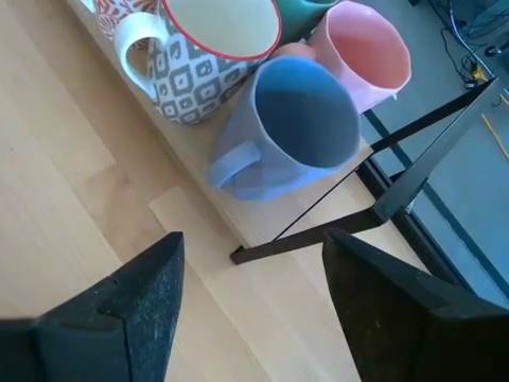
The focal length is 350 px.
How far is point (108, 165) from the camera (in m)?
0.316
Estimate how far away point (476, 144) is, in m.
1.878
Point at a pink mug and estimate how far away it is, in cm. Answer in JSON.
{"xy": [356, 42], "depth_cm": 31.2}
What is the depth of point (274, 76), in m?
0.248
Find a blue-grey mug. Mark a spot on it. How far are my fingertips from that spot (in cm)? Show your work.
Where the fingertips would meet: at (257, 251), depth ≈ 10.9 cm
Blue-grey mug: at (288, 139), depth ≈ 29.0 cm
Forward = object depth - fingertip depth = 29.0 - 10.9 = 18.1 cm
Right of the fingertips ≈ 4.4 cm
Down from the fingertips ≈ -6.3 cm
Total distance = √(forward² + right² + down²) = √(18.1² + 4.4² + (-6.3)²) = 19.7 cm
